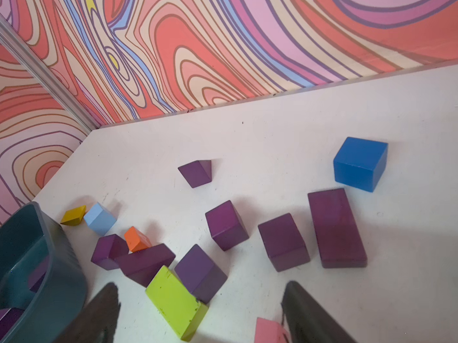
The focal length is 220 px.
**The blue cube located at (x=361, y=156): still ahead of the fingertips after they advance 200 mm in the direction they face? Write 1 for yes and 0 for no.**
0

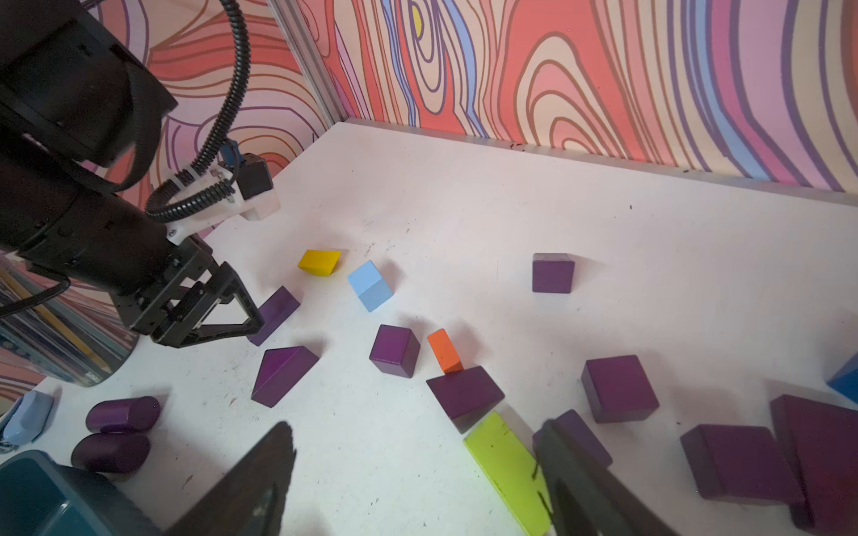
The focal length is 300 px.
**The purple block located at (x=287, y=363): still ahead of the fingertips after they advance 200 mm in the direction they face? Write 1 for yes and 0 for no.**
0

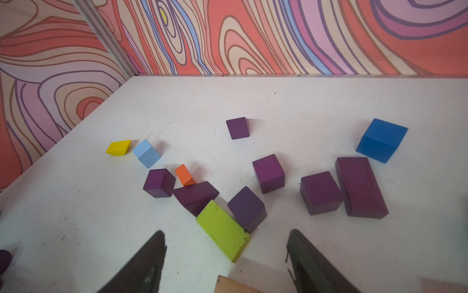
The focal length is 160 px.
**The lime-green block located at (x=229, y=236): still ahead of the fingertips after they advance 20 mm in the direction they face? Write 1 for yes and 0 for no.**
1

